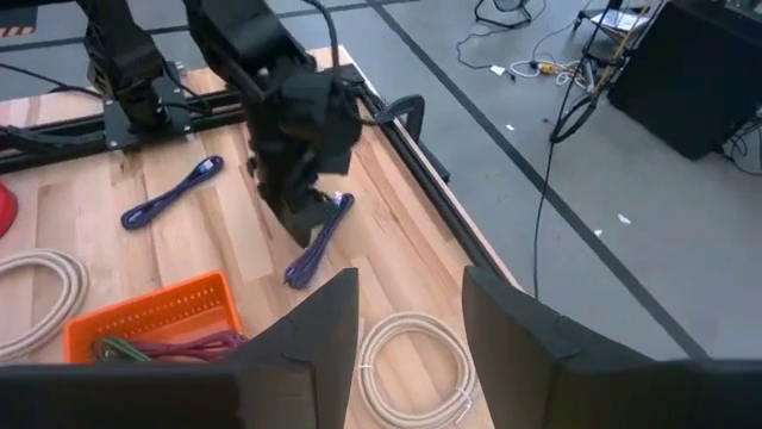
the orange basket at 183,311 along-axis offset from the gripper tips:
0.273 m
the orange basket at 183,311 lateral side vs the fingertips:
left
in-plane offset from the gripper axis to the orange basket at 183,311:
0.231 m left, 0.197 m down
